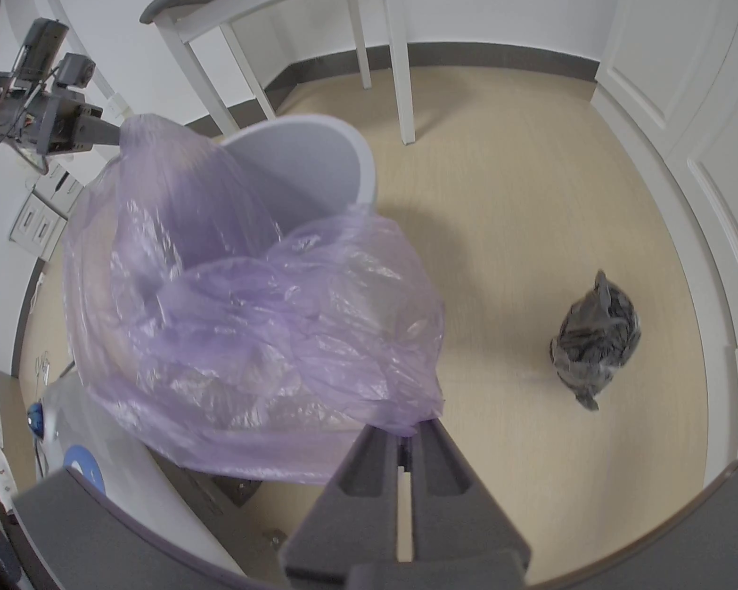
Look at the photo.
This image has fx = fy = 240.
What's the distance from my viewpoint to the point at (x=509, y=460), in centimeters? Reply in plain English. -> From where the picture was taken, the point at (x=509, y=460) is about 25.0cm away.
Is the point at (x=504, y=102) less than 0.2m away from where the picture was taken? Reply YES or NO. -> NO.
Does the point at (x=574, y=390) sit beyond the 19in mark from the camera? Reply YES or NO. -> NO.
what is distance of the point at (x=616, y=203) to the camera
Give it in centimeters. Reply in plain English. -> From the lens, the point at (x=616, y=203) is about 32.3cm away.
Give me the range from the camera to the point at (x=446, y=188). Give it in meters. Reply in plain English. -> The distance between the lens and the point at (x=446, y=188) is 0.420m.
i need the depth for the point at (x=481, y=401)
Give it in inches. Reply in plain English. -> The estimated depth of the point at (x=481, y=401) from the camera is 11.3in.
